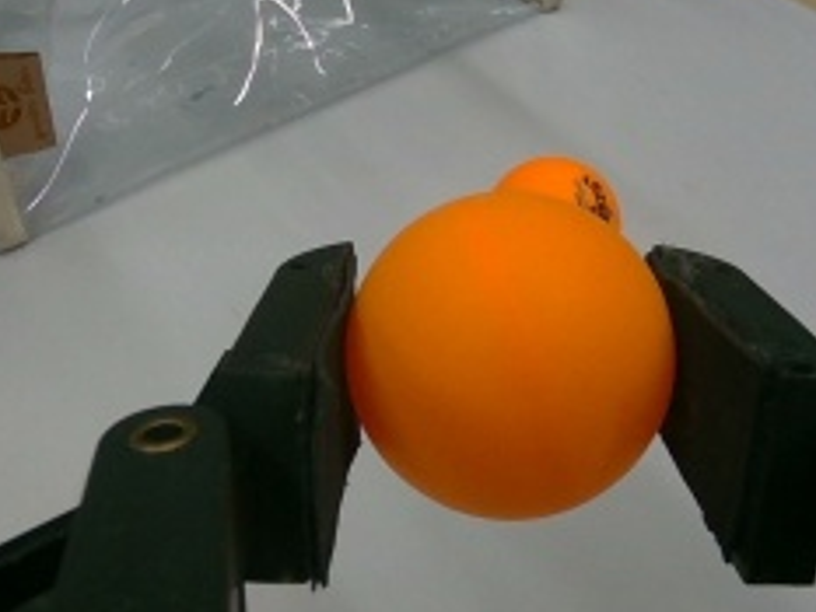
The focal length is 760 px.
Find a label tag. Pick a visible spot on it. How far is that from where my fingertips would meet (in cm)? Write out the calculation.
Where the fingertips would meet: at (500, 305), depth ~ 11.2 cm
Label tag: at (12, 71), depth ~ 22.2 cm
Forward = object depth - fingertip depth = 22.2 - 11.2 = 11.0 cm
Right of the fingertips ~ -13.4 cm
Down from the fingertips ~ -6.2 cm
Straight-line distance = sqrt(forward**2 + right**2 + down**2) = sqrt(11.0**2 + (-13.4)**2 + (-6.2)**2) = 18.4 cm
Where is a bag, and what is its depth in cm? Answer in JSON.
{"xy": [113, 1], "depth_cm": 33.6}
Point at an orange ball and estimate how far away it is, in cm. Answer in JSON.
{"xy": [558, 176], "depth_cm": 21.2}
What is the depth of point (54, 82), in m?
0.294
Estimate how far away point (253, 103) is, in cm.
29.1
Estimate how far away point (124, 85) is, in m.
0.295
